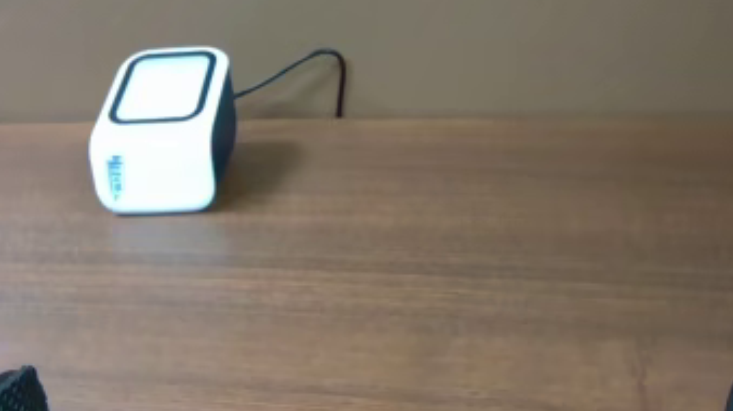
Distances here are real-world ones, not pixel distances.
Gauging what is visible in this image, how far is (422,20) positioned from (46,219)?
332mm

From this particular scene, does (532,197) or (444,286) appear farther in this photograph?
(532,197)

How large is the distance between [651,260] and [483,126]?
8.38 inches

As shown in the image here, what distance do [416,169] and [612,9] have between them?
0.208 metres

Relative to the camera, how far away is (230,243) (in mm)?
471

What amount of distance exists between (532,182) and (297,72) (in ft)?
0.786

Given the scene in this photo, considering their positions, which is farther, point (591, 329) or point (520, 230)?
point (520, 230)

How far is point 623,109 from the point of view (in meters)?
0.593

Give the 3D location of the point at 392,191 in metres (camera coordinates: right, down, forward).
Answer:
(0.019, -0.011, 0.513)

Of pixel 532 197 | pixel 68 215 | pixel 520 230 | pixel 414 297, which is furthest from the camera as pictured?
pixel 68 215

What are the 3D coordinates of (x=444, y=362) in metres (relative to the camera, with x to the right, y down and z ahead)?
(0.040, 0.078, 0.361)

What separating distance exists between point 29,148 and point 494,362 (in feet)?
1.568

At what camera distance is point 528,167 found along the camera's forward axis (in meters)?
0.524

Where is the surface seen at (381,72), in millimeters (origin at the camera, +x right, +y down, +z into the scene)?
(14, -117, 610)

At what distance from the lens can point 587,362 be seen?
0.351 meters

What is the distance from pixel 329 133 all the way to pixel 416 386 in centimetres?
30.4

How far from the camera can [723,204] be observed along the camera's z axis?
459 mm

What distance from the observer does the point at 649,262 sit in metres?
0.414

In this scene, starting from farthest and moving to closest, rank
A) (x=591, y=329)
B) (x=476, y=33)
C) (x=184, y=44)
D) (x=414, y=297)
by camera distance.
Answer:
(x=184, y=44), (x=476, y=33), (x=414, y=297), (x=591, y=329)

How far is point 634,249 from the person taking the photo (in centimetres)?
42.6

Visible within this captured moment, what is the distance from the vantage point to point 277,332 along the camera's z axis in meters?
0.392

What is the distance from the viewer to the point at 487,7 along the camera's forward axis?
56.6 cm

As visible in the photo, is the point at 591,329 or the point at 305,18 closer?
the point at 591,329
